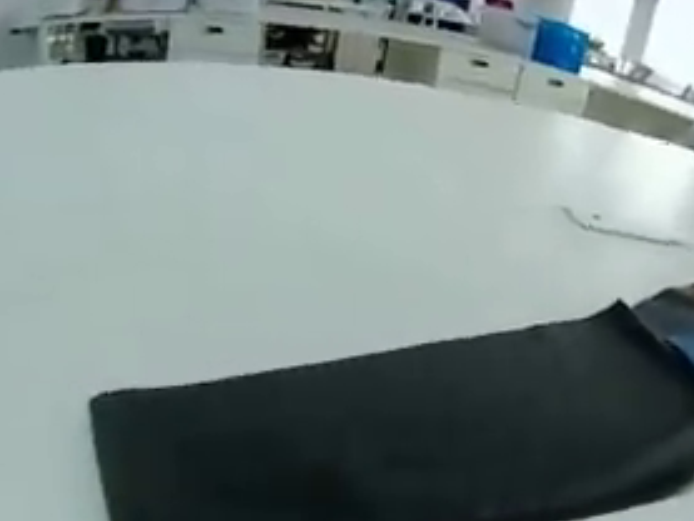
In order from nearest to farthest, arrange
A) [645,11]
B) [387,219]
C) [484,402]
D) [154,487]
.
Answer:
[154,487] → [484,402] → [387,219] → [645,11]

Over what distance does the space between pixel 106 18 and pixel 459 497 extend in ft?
8.009

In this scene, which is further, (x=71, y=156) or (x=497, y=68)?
(x=497, y=68)

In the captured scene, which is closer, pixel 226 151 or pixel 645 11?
pixel 226 151

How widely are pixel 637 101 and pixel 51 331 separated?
10.315 feet

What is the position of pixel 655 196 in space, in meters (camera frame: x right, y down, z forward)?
(0.422, -0.101, 0.640)

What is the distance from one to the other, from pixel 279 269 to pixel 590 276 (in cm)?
24.0

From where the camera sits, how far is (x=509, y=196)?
510 mm

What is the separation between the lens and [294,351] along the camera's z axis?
0.857ft

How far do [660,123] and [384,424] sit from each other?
3.214 m

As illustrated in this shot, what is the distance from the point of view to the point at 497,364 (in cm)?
26.7

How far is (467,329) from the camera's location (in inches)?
11.72

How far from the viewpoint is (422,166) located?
1.783ft

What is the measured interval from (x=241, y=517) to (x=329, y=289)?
0.543 feet

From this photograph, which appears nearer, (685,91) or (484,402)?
(484,402)

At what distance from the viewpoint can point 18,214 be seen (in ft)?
1.179

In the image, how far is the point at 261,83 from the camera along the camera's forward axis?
80.9cm

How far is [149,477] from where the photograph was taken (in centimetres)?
17.8

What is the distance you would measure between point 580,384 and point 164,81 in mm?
749

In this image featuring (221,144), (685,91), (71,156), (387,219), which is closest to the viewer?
(387,219)

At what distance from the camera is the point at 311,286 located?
1.036 feet

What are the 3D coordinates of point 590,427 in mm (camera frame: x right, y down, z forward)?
(120, 80, 231)

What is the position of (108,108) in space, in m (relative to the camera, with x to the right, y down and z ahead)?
(-0.306, -0.203, 0.618)
